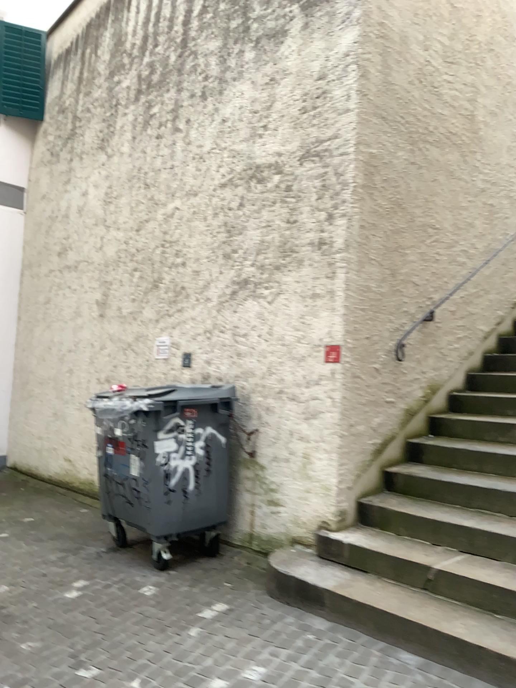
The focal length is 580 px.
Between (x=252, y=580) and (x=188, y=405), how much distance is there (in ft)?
4.23

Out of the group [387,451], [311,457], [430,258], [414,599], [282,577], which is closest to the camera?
[414,599]

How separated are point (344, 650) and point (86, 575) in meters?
2.05

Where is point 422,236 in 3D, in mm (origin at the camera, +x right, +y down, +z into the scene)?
(1305, -846, 4629)

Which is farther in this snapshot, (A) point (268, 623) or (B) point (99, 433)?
(B) point (99, 433)

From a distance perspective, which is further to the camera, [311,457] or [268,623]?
[311,457]

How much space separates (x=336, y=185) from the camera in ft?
13.5

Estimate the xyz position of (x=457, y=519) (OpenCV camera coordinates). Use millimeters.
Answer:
(1204, 1076, 3516)

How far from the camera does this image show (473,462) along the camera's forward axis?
163 inches

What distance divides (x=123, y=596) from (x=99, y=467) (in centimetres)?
129

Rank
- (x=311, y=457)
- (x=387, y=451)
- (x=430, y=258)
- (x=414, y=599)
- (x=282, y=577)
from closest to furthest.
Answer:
(x=414, y=599)
(x=282, y=577)
(x=311, y=457)
(x=387, y=451)
(x=430, y=258)

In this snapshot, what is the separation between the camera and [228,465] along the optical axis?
464 cm

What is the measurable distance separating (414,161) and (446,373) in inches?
69.7

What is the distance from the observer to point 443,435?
14.9ft

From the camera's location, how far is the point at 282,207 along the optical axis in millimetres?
4547

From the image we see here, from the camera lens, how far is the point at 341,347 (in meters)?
3.98

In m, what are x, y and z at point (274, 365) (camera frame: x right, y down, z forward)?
(0.12, 0.18, 4.44)

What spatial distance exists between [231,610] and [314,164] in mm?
3105

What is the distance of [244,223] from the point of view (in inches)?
192

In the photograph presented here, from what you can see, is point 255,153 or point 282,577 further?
point 255,153

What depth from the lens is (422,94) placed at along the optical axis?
459cm

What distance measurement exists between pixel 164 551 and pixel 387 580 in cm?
165

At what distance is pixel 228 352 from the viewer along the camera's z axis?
4.91 meters
